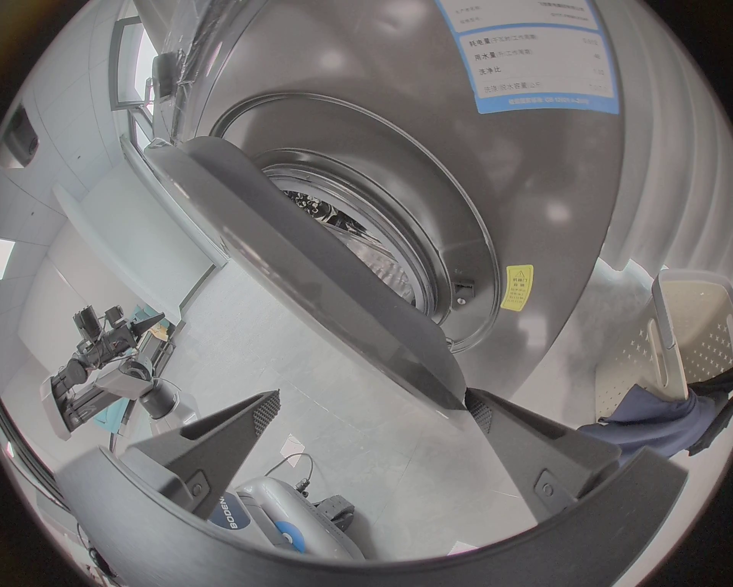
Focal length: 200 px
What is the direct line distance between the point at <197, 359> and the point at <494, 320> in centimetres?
They're about 204.6 cm apart.
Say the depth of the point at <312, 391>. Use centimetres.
Depth: 71.5 cm.
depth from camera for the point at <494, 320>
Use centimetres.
Its depth is about 17.5 cm.
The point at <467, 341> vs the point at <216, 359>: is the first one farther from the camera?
No
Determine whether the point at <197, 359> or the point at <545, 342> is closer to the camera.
The point at <545, 342> is nearer the lens.
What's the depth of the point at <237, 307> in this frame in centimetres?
153.6 cm, roughly.
